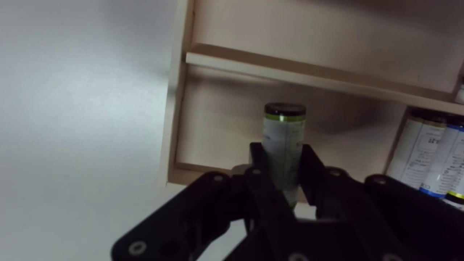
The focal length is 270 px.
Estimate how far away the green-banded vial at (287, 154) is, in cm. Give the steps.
Physical span ≈ 2.0 cm
Edges: (267, 153), (300, 156)
Span in pixels = √((300 − 267)² + (156 − 153)²) = 33 px
Distance = focal length × physical span ÷ span in pixels = 270 × 2.0 ÷ 33 = 16.4 cm
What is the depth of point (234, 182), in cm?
12.7
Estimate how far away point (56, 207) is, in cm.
22.4
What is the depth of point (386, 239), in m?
0.077
